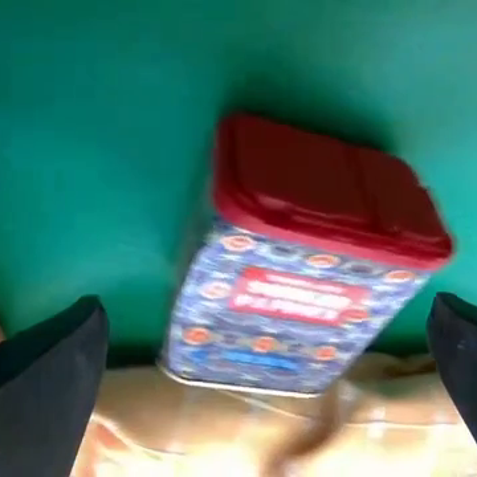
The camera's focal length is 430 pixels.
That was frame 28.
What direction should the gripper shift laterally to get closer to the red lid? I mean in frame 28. Right.
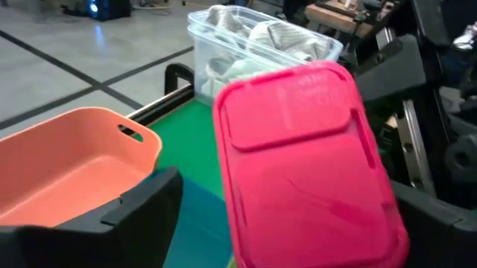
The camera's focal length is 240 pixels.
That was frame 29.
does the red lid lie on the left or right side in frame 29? Right.
